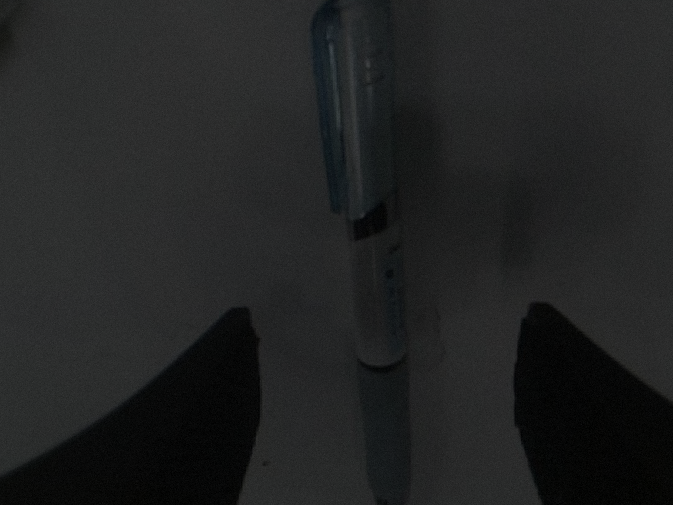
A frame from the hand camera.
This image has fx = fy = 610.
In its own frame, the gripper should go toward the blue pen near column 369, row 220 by 0.3 centimeters left and 1.6 centimeters up.
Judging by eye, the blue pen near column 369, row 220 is 12.6 centimeters from the camera.
